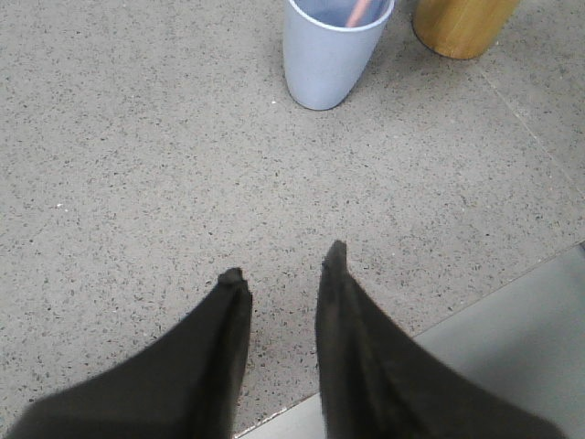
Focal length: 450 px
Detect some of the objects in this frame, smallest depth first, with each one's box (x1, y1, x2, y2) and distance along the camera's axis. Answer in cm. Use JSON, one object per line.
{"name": "light blue cup", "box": [283, 0, 394, 110], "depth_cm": 32.8}
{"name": "wooden cylinder", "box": [413, 0, 520, 59], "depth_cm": 41.6}

